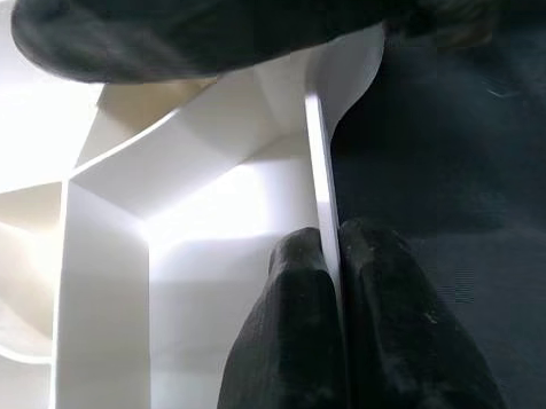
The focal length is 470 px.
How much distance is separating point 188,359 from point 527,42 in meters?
0.150

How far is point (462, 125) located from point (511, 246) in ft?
0.136

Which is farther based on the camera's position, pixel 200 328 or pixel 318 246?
pixel 200 328

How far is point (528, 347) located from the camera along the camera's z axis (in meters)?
0.123

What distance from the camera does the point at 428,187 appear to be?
0.472 feet

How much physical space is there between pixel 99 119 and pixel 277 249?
9.3 centimetres

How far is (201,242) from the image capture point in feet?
0.522

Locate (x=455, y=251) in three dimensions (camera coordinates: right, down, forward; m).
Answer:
(0.054, 0.014, 0.136)

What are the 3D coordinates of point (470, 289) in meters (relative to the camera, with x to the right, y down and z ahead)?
(0.057, 0.025, 0.132)

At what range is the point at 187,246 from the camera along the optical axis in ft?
0.525

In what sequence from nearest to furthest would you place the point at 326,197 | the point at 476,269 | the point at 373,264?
the point at 373,264, the point at 326,197, the point at 476,269

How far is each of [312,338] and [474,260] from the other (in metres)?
0.091

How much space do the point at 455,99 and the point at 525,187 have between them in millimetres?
36

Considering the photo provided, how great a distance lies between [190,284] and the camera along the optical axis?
0.155 m

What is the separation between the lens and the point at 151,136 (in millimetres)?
134

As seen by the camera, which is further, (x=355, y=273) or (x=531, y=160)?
(x=531, y=160)

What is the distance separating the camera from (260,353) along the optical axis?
0.062m

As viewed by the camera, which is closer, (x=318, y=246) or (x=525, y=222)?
(x=318, y=246)

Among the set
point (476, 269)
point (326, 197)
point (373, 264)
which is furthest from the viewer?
point (476, 269)

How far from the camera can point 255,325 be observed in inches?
2.65

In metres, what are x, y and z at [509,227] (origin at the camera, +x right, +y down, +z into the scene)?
(0.070, 0.007, 0.134)

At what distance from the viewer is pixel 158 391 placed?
144 millimetres
